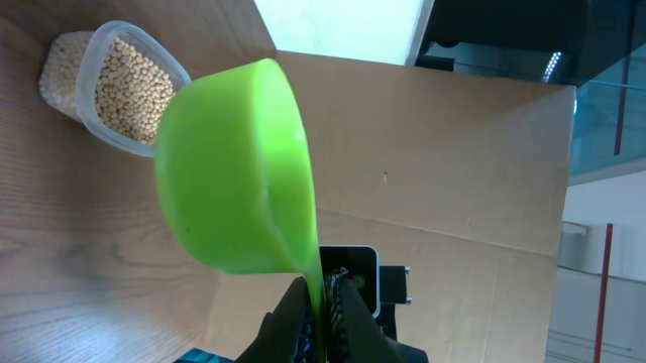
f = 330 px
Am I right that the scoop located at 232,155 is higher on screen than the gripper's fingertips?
Yes.
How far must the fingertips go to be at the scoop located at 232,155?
It's 2 inches.
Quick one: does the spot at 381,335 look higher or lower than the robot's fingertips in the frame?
In the frame, the spot at 381,335 appears lower than the robot's fingertips.
